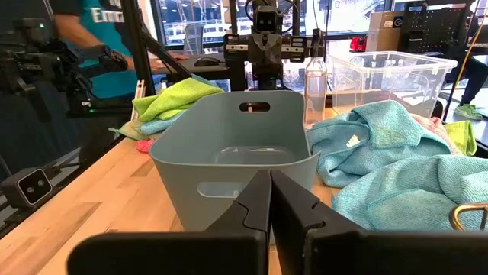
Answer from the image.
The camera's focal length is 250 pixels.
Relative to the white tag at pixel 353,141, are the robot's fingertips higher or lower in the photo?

lower

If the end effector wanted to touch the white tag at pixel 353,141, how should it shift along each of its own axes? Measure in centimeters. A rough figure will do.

right 16, down 9, forward 27

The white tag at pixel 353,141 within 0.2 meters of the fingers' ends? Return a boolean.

false

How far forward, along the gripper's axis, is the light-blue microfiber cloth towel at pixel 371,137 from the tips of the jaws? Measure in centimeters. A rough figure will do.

26

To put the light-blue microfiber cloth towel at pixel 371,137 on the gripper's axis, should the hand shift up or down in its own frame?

down

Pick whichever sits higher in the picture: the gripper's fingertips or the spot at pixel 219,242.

the gripper's fingertips

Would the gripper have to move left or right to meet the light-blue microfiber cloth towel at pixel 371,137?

right

